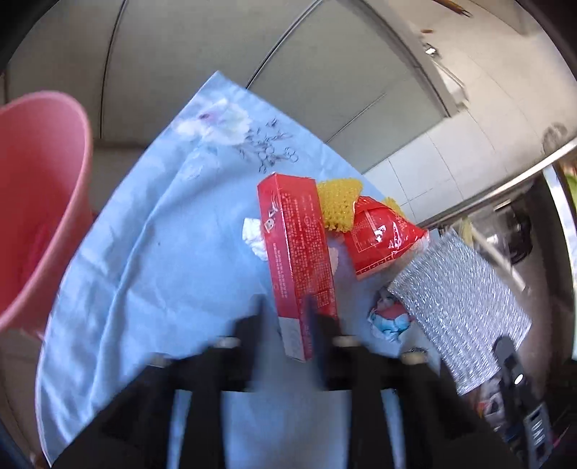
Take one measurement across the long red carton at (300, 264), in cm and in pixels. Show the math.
Actual size ≈ 4.3 cm
Opposite edges: (270, 271), (329, 259)
Size in pixels = √((329 − 270)² + (271 − 259)²) = 60 px
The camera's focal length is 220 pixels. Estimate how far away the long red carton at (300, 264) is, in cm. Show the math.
Distance from the camera = focal length × actual size / size in pixels = 220 × 4.3 / 60 = 15.8 cm
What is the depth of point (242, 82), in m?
0.466
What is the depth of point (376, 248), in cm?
20.8
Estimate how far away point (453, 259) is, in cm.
13.8
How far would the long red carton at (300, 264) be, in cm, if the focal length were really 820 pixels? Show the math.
Distance from the camera = focal length × actual size / size in pixels = 820 × 4.3 / 60 = 58.8 cm
